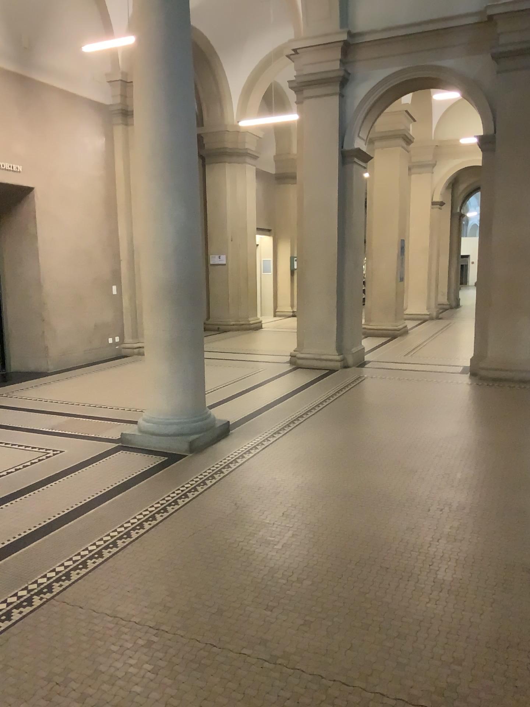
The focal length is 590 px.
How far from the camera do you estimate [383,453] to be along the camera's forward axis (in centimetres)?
472

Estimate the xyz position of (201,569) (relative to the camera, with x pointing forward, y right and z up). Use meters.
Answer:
(3.00, -0.32, -1.14)

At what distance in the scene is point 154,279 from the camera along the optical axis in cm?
493

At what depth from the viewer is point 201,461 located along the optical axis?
4676 millimetres

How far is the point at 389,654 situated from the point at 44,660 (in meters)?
1.37

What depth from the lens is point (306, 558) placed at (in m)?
3.10

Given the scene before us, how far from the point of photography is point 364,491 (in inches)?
156

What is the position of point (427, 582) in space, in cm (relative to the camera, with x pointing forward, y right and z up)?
(286, 80, -116)

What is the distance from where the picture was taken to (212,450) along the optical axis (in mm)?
4934

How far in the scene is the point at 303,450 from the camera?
16.0ft

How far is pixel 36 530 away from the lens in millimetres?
3445

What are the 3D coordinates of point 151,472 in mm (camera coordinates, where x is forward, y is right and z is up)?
(4422, -845, -954)

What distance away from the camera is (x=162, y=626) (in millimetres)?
2535

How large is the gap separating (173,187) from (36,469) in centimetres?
252

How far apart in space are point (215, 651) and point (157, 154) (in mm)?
3862

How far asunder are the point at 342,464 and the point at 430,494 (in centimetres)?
80

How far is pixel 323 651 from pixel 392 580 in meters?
0.66

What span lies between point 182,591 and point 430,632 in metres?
1.14
